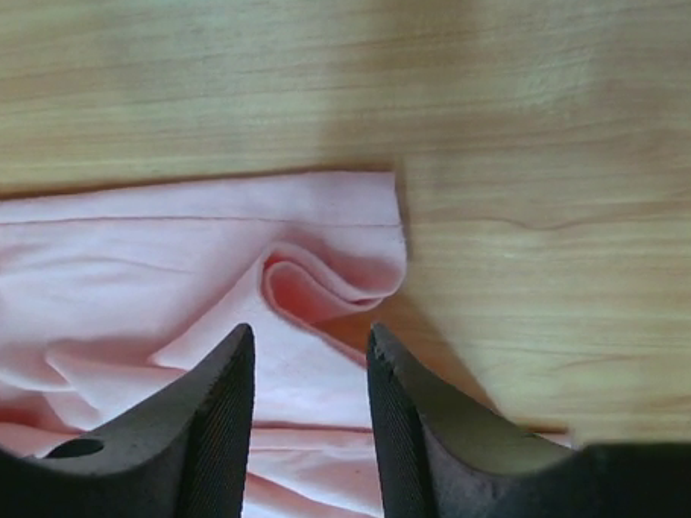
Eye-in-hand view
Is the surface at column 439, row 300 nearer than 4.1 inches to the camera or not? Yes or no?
No.

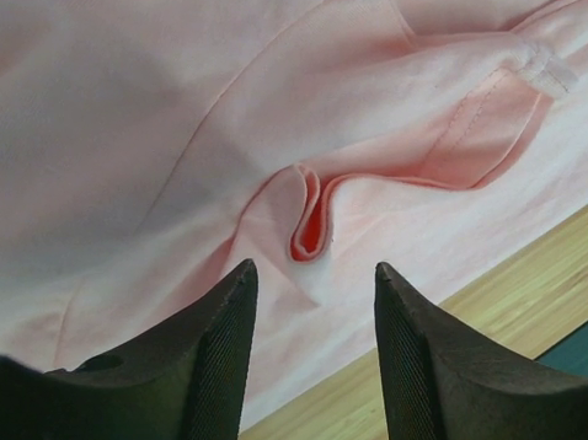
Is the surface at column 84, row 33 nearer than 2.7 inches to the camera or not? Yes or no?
No.

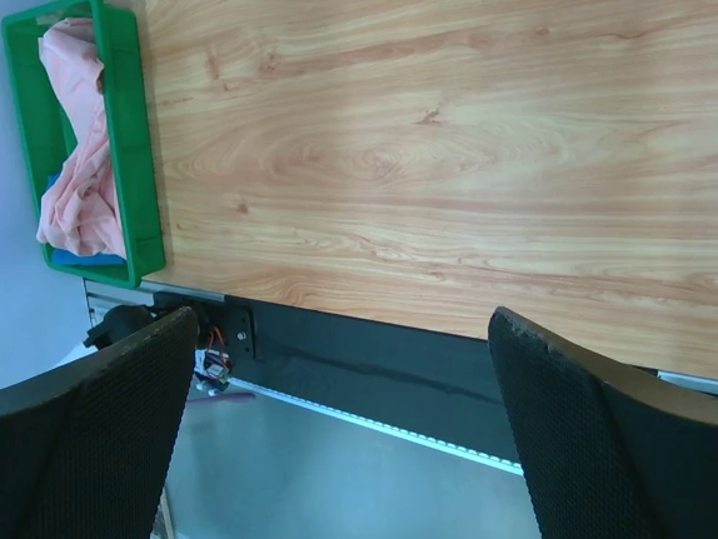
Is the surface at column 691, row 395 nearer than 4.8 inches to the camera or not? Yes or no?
Yes.

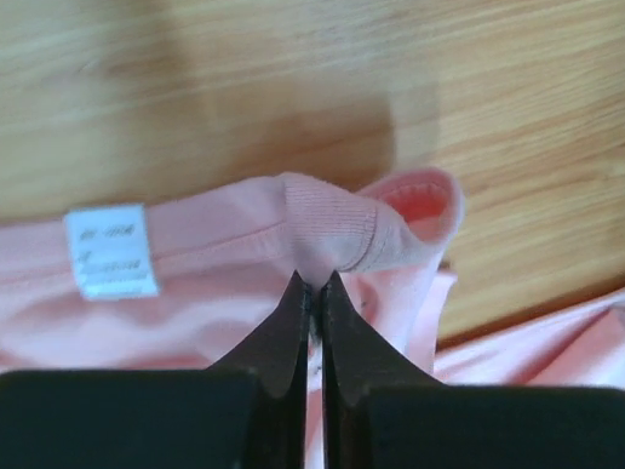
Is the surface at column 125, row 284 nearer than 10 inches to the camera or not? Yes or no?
Yes.

